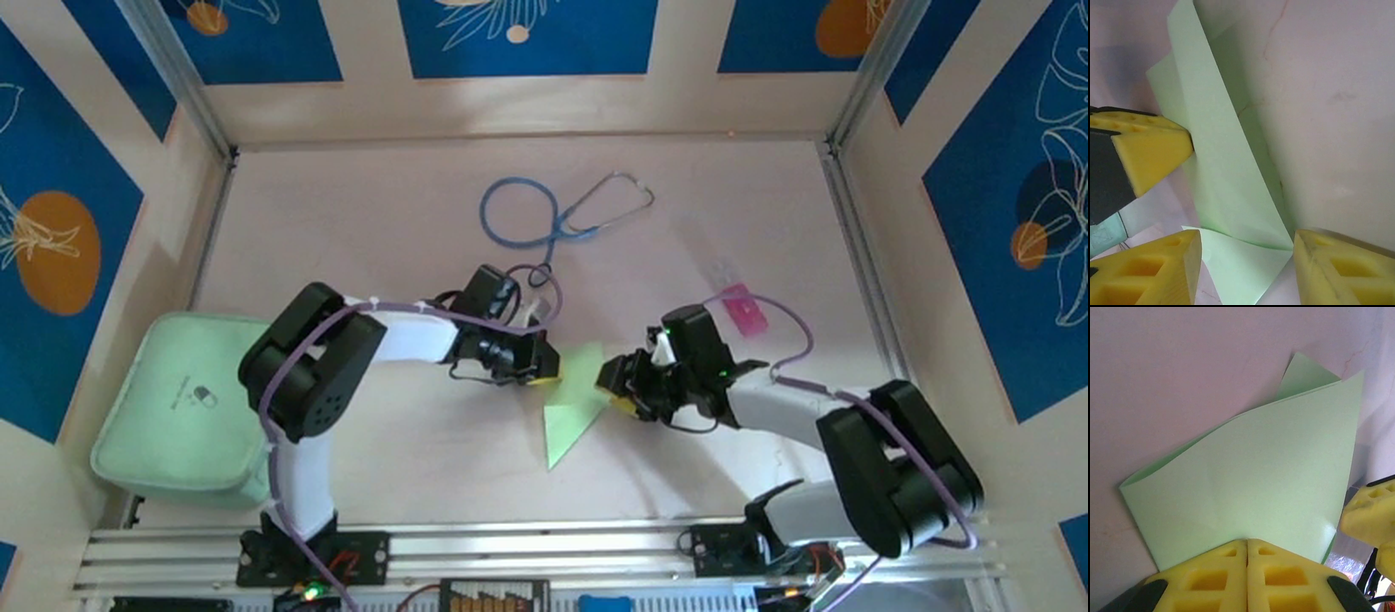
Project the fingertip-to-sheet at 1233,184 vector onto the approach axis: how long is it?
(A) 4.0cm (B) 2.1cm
A
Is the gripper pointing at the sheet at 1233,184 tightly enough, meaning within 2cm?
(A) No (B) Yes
B
